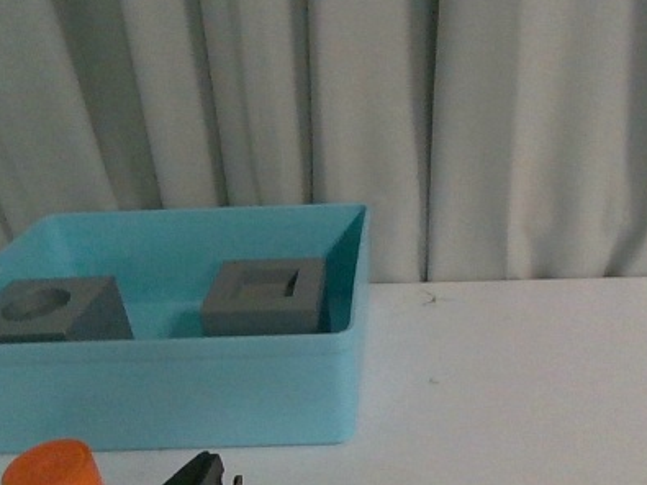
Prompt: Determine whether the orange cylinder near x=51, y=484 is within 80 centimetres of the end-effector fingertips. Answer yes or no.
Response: Yes.

